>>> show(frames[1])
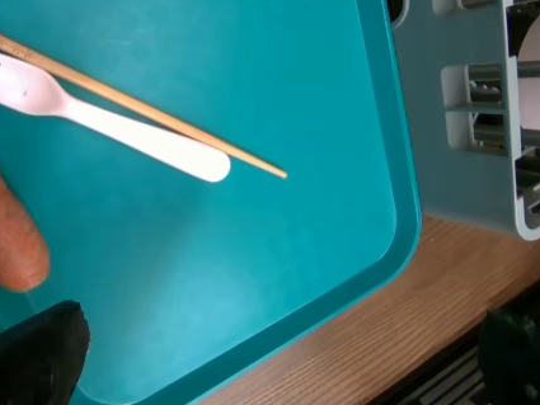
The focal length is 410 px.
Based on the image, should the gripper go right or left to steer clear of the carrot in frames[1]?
right
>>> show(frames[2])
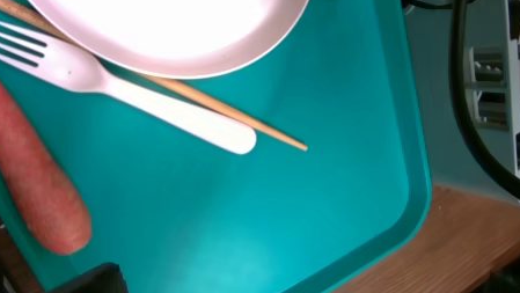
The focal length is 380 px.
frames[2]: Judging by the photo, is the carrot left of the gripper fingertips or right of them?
left
